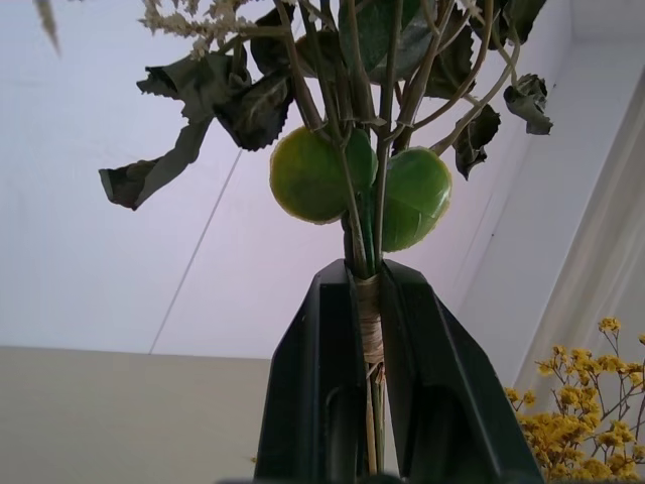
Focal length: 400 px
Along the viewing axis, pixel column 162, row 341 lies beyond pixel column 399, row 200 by 54 cm.
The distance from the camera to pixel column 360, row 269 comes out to 10 cm.
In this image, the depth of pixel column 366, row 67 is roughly 9 cm.
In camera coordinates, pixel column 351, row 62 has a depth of 9 cm.
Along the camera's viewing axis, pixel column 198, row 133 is 10 cm out.
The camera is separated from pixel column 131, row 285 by 56 cm.
